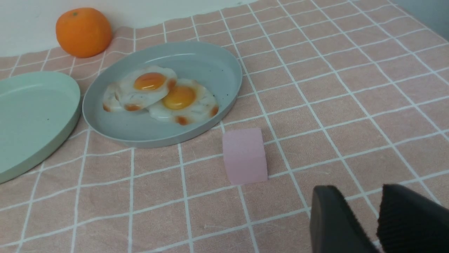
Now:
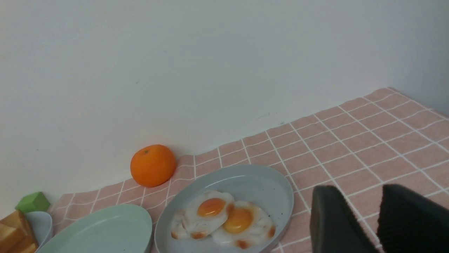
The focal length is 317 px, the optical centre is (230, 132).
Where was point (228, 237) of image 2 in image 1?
[167, 113]
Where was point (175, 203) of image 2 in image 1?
[108, 75]
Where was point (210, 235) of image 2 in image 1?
[147, 109]
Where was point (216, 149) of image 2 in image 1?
[162, 24]
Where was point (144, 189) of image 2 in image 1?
[74, 59]
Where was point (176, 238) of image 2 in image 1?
[108, 111]
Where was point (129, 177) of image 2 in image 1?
[56, 45]
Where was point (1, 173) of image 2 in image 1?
out of view
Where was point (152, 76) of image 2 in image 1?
out of view
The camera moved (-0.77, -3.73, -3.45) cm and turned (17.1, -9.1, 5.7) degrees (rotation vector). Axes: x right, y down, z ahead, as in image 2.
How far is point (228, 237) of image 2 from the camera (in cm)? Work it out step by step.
In image 1: (167, 113)
Lens distortion: small
Corrected for the turn = (167, 113) rotated by (-17.1, 9.1, -5.7) degrees = (221, 213)
Parallax in y = 213 - 237 = -24 px
Pixels from centre = 213 - 132 = 81 px
Depth = (focal length · move down - pixels from centre · move ahead) / parallax = (317 · (-3.73) - 81 · (-3.45)) / (-24) = (-1182.41 - (-279.45)) / (-24) = -902.96 / (-24) = 37.6 cm
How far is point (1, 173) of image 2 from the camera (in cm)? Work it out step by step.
In image 1: out of view, so can't triangulate
Depth by eye ≈ 57.6 cm
